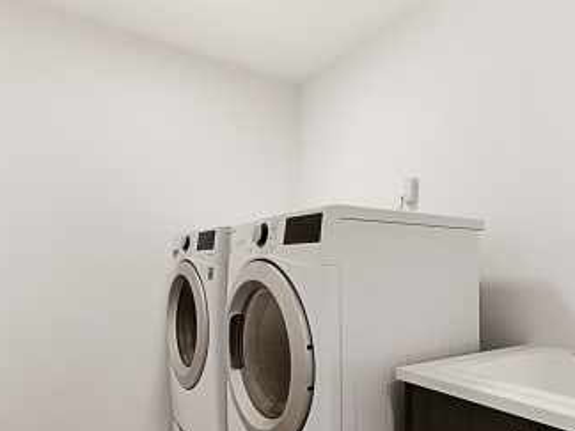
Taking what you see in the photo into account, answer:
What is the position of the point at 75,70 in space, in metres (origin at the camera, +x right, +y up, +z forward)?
(-1.04, 0.72, 2.45)

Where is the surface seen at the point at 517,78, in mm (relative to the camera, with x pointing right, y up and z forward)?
(908, 535, 1606)

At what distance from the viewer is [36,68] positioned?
237 cm

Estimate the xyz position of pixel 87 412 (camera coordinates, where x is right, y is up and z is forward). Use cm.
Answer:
(-96, -99, 228)

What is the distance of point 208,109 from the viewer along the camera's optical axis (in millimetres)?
2751

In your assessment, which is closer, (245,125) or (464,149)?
(464,149)

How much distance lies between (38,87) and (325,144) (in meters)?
1.50

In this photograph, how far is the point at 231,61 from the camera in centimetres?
282

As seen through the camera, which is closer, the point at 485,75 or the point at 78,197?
the point at 485,75

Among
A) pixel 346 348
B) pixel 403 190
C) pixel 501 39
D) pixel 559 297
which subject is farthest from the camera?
pixel 403 190

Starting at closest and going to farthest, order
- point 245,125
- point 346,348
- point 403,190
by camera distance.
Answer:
point 346,348
point 403,190
point 245,125

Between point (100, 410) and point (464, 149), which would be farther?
point (100, 410)

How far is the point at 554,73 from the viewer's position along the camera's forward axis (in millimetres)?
1469

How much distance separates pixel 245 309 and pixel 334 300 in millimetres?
557

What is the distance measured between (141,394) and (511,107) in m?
2.28

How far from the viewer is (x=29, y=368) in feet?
7.21

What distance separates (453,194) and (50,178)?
194 cm

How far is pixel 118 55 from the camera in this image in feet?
8.39

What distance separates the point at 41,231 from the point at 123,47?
1067 millimetres

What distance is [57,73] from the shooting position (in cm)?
241

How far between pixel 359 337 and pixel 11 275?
5.88 ft

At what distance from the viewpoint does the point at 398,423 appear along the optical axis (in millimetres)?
1172

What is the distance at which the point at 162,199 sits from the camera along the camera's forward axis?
2564 mm
